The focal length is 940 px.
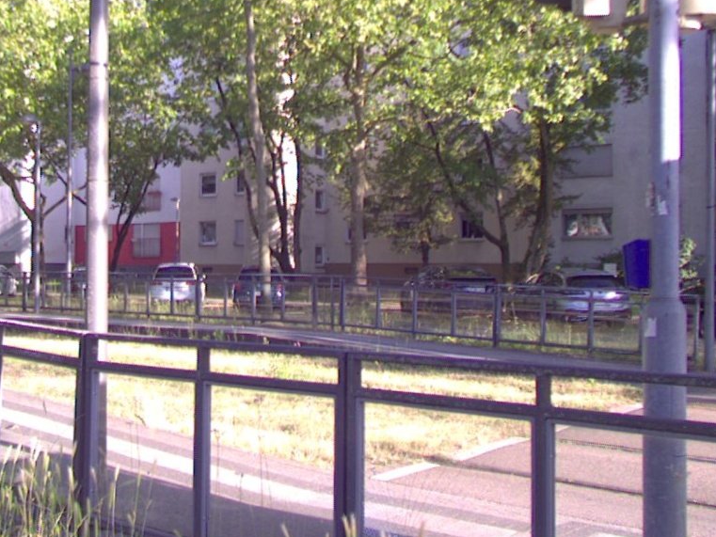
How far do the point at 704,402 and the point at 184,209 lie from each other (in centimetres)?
4639

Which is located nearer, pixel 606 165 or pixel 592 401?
pixel 592 401

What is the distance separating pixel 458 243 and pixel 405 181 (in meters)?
8.96

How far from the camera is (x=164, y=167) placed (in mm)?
44776

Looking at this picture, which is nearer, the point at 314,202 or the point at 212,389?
the point at 212,389

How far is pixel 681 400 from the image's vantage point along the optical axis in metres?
10.6

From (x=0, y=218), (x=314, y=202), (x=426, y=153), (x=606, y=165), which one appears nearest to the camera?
(x=426, y=153)

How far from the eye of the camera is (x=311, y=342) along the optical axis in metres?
14.2

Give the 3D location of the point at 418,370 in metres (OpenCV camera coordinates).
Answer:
(0.74, 1.31, 12.89)

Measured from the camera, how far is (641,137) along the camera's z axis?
142ft

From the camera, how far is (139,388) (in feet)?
33.1

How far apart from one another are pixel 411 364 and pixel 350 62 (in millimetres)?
17468

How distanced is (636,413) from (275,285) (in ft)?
28.9

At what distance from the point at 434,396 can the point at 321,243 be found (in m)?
40.1

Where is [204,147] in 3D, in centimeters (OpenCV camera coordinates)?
(-768, -590, 4601)

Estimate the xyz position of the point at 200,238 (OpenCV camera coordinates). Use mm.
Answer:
(-9227, -1729, 54165)

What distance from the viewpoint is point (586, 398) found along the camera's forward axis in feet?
33.7

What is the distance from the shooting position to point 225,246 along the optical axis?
53207 mm

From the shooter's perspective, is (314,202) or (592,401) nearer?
(592,401)

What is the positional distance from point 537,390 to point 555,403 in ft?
3.84

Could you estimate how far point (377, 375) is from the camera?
1205 centimetres

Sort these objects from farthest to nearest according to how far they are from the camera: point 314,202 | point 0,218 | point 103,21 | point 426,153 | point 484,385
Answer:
point 0,218 > point 314,202 > point 426,153 > point 484,385 > point 103,21

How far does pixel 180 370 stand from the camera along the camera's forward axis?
11308 millimetres
